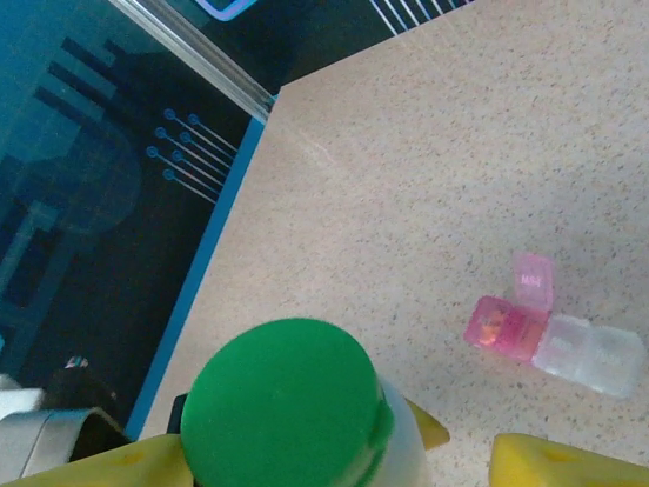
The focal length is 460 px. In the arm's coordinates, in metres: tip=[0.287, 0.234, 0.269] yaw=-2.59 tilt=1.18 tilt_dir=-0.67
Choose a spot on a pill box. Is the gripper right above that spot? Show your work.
Pill box: at (555, 339)
Going straight down, the gripper lands at: (340, 458)
Gap right in the image ≈ -0.003 m
Gap up in the image ≈ 0.118 m
Image right, in the arm's axes = (cos(yaw), sin(yaw)) = (cos(-2.59), sin(-2.59)) = (-0.852, -0.524)
Image up, in the arm's axes = (-sin(yaw), cos(yaw)) = (0.524, -0.852)
Move = gap right * image right + gap up * image up = -0.003 * (-0.852, -0.524) + 0.118 * (0.524, -0.852) = (0.064, -0.099) m
New position = tip + move = (0.287, 0.234) + (0.064, -0.099) = (0.351, 0.135) m
Distance to move = sqrt(0.064^2 + (-0.099)^2) = 0.118 m
Lined up (within 0.02 m)? 0.118 >= 0.02, so no
